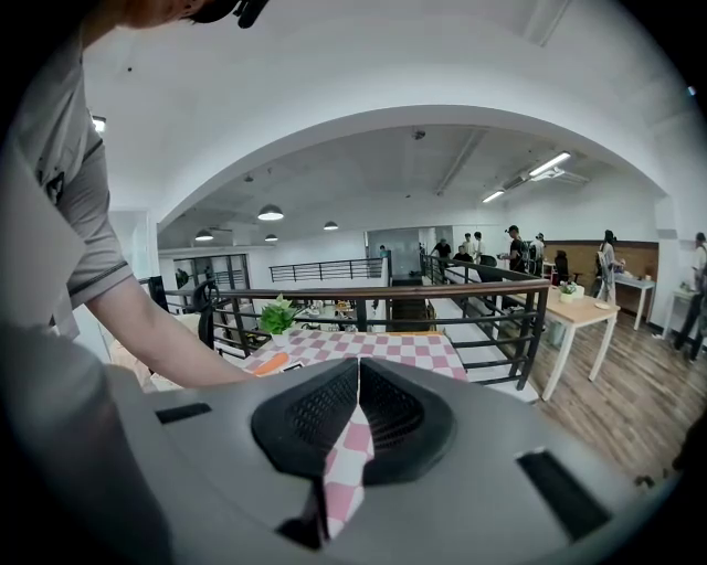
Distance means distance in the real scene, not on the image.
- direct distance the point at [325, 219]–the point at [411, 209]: 10.7 ft
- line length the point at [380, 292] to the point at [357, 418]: 2.4 ft
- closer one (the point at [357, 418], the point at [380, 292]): The point at [357, 418]
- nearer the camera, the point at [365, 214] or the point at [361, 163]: The point at [361, 163]
